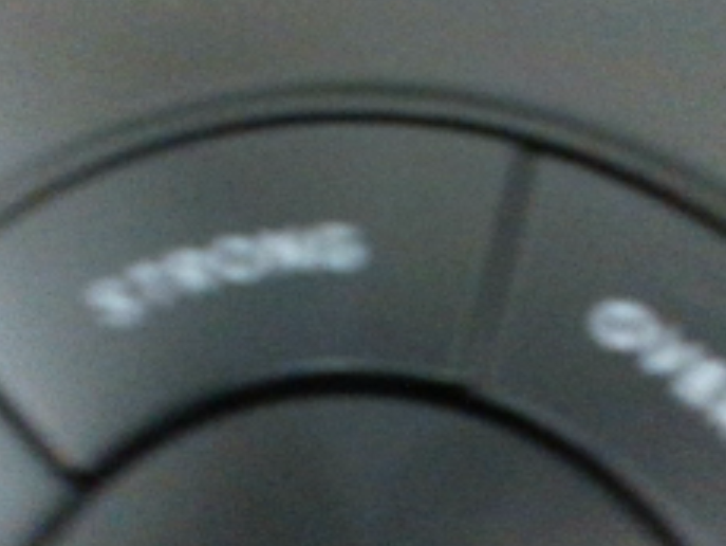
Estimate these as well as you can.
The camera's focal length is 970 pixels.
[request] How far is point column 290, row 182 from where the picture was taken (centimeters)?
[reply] about 5.0 cm
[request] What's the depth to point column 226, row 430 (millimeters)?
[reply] about 49 mm
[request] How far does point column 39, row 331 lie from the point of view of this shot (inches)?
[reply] about 2.0 in
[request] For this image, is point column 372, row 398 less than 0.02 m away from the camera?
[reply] no
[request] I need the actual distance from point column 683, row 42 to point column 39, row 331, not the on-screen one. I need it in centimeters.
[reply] about 3.7 cm
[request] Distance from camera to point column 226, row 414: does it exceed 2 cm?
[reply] yes
